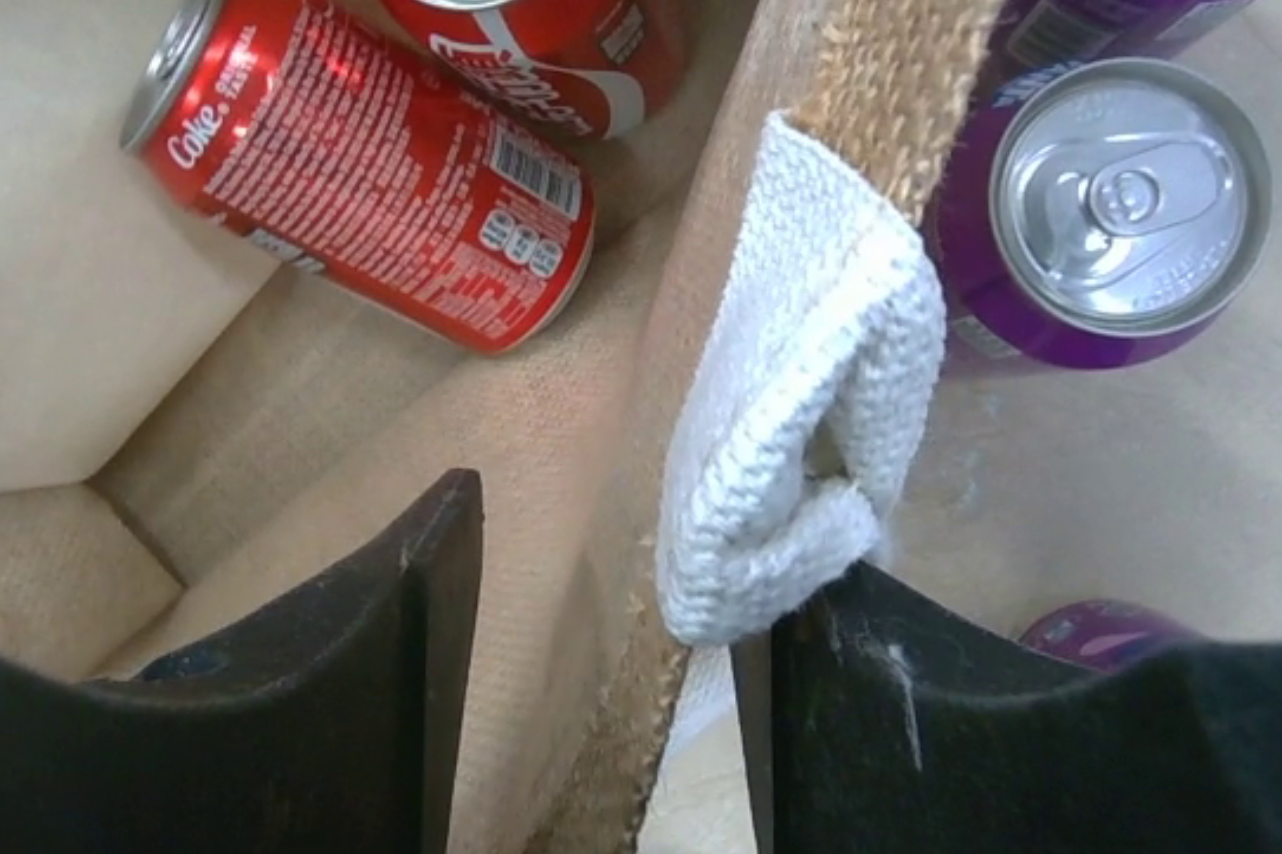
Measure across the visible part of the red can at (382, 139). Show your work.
Actual size ≈ 5.7 cm
Edge pixels: (299, 265), (432, 67)
Apparent size = √((432 − 299)² + (265 − 67)²) = 239 px
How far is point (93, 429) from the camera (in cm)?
28.1
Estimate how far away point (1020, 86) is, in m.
0.187
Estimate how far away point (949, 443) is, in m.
0.289
